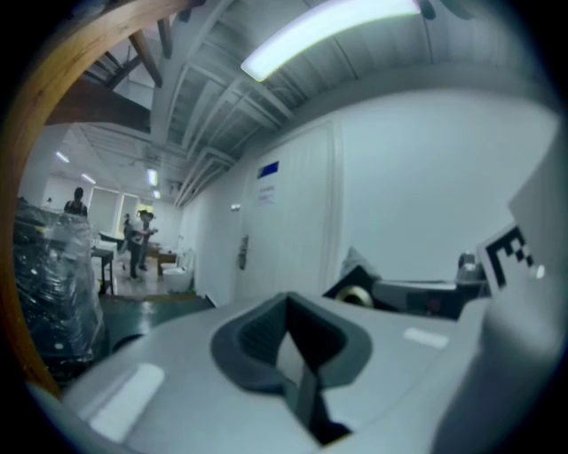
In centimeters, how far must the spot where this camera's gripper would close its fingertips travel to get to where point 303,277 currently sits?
73.9

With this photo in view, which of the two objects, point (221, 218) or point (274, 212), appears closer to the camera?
point (274, 212)

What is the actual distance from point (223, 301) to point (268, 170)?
1.621m

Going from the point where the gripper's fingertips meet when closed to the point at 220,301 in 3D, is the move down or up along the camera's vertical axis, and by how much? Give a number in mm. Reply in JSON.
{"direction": "down", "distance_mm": 931}

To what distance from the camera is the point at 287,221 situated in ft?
3.113

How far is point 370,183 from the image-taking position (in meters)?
0.616

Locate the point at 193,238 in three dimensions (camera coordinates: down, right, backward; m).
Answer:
(0.286, -2.203, -2.883)

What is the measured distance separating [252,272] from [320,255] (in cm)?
66.0

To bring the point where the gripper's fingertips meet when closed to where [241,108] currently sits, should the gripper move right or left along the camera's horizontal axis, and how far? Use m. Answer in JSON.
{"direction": "left", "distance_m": 0.412}

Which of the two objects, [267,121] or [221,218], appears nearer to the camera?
[267,121]

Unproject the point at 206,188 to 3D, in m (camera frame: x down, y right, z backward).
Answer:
(-0.920, -1.847, -2.832)

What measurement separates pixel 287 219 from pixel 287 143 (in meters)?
0.723

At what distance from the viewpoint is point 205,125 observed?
1.132m

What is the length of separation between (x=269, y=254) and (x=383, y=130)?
44.83 inches

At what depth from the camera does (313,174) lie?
0.865m

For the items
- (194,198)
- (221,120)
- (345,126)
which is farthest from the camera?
(194,198)

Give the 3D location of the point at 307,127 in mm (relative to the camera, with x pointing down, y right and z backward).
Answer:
(-831, 190, -948)

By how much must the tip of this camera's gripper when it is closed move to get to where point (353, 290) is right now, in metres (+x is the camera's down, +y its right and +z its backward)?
(0.037, 0.091, -0.058)

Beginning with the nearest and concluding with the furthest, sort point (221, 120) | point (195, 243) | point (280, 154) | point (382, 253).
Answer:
point (382, 253)
point (280, 154)
point (221, 120)
point (195, 243)

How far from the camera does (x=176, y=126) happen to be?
1.331 meters

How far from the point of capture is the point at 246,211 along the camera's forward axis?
133.5 cm

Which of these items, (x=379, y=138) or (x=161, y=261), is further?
(x=161, y=261)

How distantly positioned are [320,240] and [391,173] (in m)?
0.531

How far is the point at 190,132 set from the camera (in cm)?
124.2

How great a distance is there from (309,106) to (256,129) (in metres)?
0.659

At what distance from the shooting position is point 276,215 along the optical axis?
1.034 meters

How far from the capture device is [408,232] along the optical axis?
472mm
